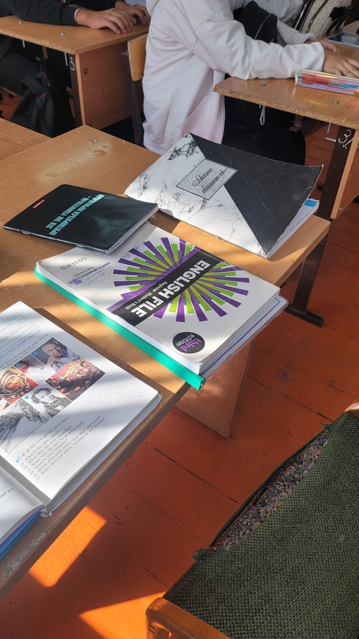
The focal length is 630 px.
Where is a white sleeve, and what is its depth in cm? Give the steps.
Pixel: (250, 52)
Opposite edges: (196, 38), (321, 67)
Span in pixels = sqrt((321 - 196)**2 + (67 - 38)**2) = 128 px
Real span ~ 29.4 cm
Distance = focal length * real span / span in pixels = 630 * 29.4 / 128 = 144.7 cm
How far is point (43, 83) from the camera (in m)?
1.76
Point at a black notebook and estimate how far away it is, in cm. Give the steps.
Pixel: (230, 192)
Opposite edges: (142, 173), (312, 211)
Span in pixels = sqrt((312 - 142)**2 + (211 - 173)**2) = 174 px
Real span ~ 27.3 cm
Distance = focal length * real span / span in pixels = 630 * 27.3 / 174 = 98.8 cm
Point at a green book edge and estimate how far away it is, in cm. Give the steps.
Pixel: (131, 337)
Opposite edges: (34, 270), (203, 384)
Span in pixels = sqrt((203 - 34)**2 + (384 - 270)**2) = 204 px
Real span ~ 25.7 cm
Distance = focal length * real span / span in pixels = 630 * 25.7 / 204 = 79.4 cm
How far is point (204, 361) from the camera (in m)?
0.77
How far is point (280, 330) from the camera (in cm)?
158.6
